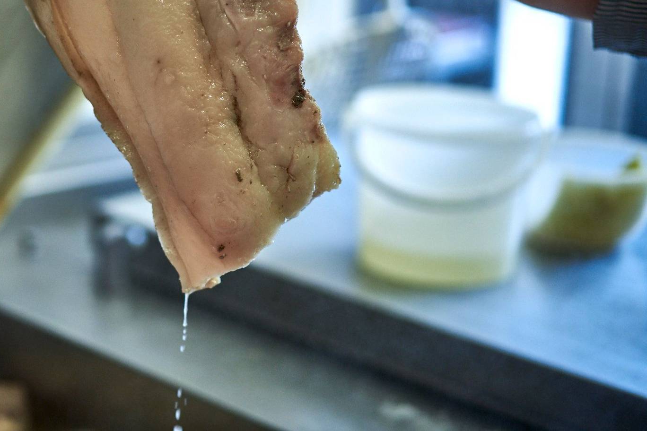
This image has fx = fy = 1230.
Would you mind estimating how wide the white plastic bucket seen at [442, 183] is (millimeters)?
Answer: I'd estimate 219 millimeters.
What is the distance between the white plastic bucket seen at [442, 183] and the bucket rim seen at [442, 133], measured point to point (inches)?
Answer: roughly 2.5 inches
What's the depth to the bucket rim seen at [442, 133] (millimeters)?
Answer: 1301 millimeters, roughly.
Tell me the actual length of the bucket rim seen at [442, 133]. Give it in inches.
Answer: 8.7 inches end to end.
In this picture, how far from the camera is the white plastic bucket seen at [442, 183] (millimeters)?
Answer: About 1333 millimeters from the camera.
